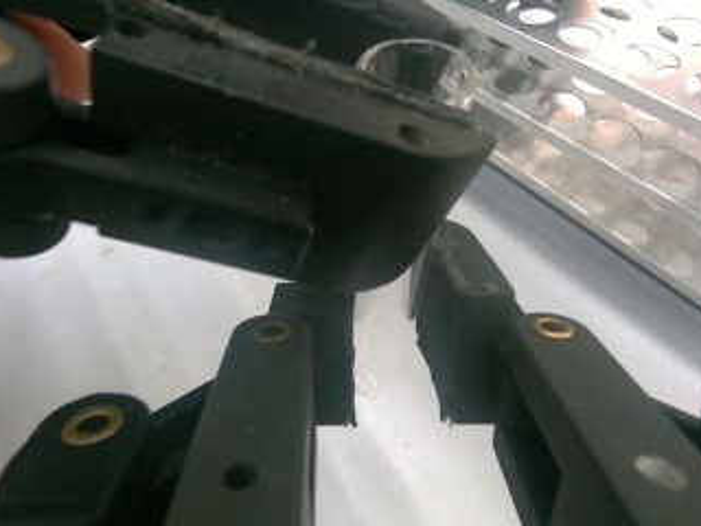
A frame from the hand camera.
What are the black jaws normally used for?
gripping and holding objects

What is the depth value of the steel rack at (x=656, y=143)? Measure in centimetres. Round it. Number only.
17

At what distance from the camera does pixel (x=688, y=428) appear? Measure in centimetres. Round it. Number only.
6

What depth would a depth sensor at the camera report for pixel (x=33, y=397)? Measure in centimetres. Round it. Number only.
18

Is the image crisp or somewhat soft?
somewhat soft

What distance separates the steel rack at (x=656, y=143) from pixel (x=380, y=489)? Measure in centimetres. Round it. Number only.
15

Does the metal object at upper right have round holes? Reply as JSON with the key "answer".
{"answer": "yes"}

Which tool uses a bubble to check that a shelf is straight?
a spirit level

